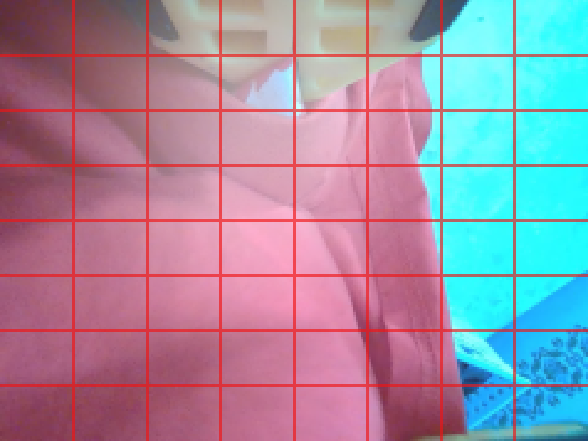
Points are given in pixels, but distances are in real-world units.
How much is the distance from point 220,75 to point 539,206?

~44.4 cm

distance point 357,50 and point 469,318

~52.2 cm

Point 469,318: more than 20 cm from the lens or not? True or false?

True

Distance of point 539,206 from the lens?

~40.7 cm

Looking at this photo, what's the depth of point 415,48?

~6.7 cm

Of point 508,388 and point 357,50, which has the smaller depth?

Point 357,50

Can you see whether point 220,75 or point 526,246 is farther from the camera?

Point 526,246

